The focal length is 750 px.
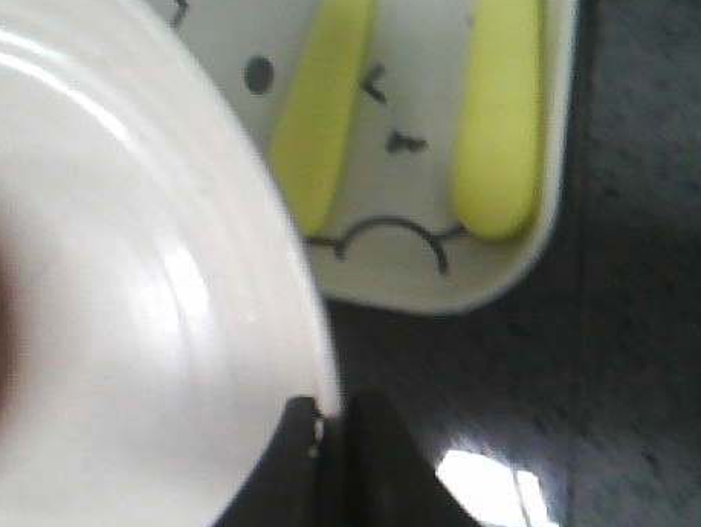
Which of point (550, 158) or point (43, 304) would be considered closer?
point (43, 304)

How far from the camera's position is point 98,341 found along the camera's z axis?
0.140 metres

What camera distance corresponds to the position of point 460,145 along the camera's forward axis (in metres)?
0.203

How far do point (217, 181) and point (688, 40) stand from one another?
139 mm

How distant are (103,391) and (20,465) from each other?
0.94 inches

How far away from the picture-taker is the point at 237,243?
12.5cm

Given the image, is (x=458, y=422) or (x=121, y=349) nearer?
(x=121, y=349)

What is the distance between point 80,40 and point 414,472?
0.087m

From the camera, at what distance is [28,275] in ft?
0.464

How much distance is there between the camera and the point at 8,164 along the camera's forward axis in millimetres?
136

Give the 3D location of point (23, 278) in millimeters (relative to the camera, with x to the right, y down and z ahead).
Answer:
(-62, 3, 142)

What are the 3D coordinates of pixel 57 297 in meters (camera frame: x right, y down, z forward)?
(-0.055, 0.006, 0.141)

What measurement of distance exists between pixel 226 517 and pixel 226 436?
0.183ft

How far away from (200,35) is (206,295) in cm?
12.3

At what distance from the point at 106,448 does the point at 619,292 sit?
13.3 cm

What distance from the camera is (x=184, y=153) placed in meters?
0.125

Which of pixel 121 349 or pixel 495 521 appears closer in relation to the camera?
pixel 121 349

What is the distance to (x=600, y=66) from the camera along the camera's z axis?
202mm

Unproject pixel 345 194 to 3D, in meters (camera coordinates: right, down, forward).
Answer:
(-0.001, -0.020, 0.212)

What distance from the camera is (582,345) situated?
0.202 m

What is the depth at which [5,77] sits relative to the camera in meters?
0.132
